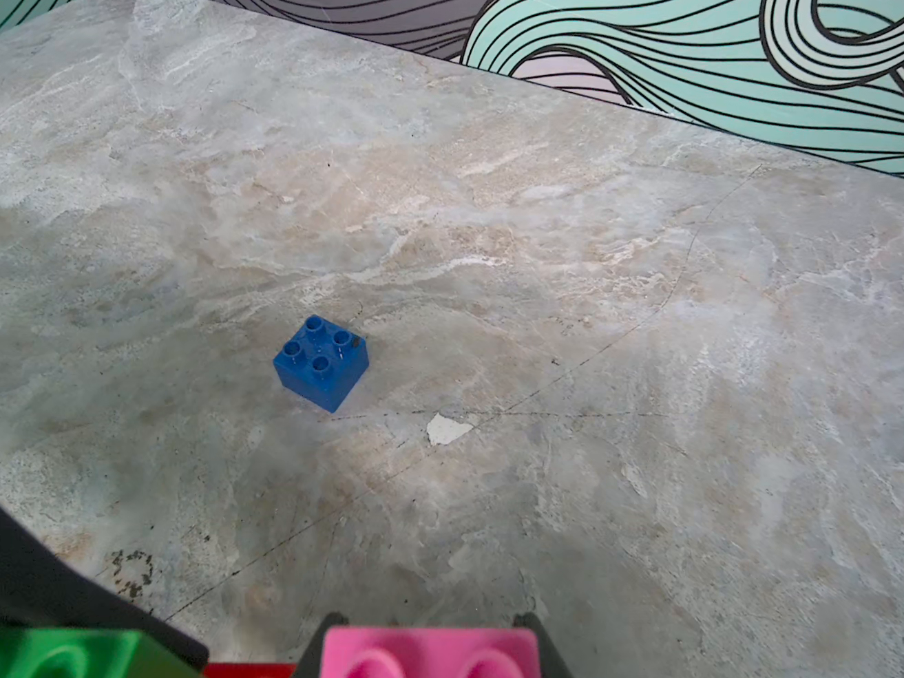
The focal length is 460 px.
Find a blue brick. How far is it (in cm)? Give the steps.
Location: (322, 361)
Opposite edges: (298, 394), (345, 329)
Apparent size = √((345 − 298)² + (394 − 329)²) = 80 px
Real size ≈ 3.6 cm
Distance from the camera = focal length × real size / apparent size = 460 × 3.6 / 80 = 20.7 cm
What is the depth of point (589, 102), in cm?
38.6
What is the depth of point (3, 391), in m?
0.229
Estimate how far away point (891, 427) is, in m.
0.224
